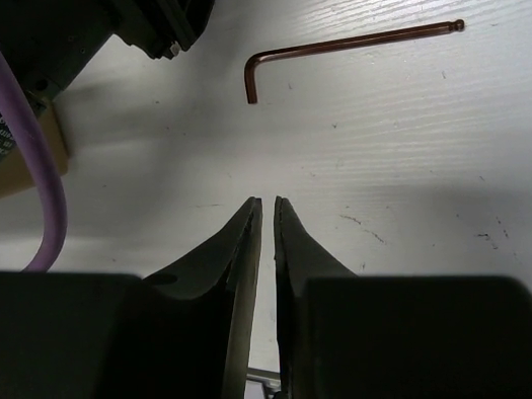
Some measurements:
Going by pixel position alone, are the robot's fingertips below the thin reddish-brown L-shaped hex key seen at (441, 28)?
yes

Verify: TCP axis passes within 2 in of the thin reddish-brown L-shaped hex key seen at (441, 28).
no

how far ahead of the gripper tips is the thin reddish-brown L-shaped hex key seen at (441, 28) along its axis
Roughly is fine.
12 cm

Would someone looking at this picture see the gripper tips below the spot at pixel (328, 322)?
no

